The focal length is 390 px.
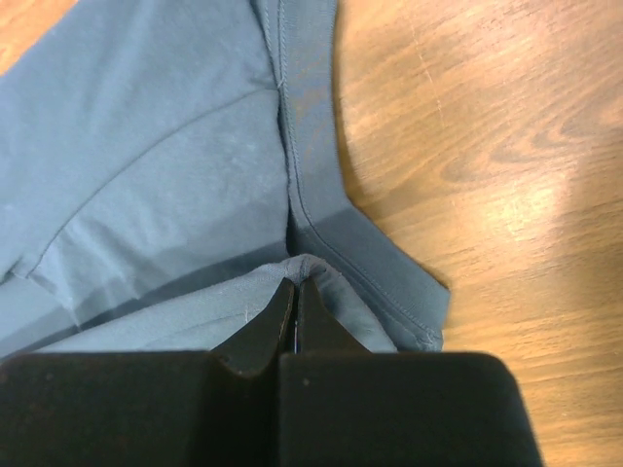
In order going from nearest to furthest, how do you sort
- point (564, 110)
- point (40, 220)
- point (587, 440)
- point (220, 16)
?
point (564, 110), point (220, 16), point (587, 440), point (40, 220)

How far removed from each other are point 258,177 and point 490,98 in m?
0.12

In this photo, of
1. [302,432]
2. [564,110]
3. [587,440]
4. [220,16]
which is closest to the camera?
[302,432]

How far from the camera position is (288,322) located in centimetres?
10.4

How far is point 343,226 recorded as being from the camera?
0.20 metres

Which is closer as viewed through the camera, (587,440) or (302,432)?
(302,432)

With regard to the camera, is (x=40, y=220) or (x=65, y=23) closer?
(x=65, y=23)

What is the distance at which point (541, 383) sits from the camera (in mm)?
205

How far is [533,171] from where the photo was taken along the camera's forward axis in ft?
0.55

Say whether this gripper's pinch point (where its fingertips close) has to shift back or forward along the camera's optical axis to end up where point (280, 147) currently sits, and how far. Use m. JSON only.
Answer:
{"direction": "forward", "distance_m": 0.046}

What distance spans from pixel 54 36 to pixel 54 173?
7.9cm

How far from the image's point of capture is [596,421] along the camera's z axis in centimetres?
20.4

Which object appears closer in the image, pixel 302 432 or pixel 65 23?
pixel 302 432

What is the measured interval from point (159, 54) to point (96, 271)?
147mm

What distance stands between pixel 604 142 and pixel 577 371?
4.59 inches

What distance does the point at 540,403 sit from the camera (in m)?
0.21

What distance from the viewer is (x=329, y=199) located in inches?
7.74

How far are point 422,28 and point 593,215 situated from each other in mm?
110

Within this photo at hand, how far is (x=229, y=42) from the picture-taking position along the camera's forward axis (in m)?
0.18

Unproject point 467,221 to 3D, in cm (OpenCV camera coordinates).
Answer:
(7.4, -0.7, 18.4)

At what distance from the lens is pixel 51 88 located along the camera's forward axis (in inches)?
8.30

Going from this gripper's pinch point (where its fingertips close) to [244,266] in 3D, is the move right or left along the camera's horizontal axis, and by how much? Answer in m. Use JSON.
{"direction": "left", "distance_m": 0.034}

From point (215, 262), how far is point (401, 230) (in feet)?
0.36

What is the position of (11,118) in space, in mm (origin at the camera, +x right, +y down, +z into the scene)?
(-177, -69, 223)

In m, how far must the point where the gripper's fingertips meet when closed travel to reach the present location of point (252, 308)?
0.05

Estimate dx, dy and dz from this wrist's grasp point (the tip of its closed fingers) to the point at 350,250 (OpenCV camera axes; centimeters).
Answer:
(2.5, -1.2, 5.3)

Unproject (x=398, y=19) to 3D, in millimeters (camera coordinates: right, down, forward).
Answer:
(36, -91, 160)
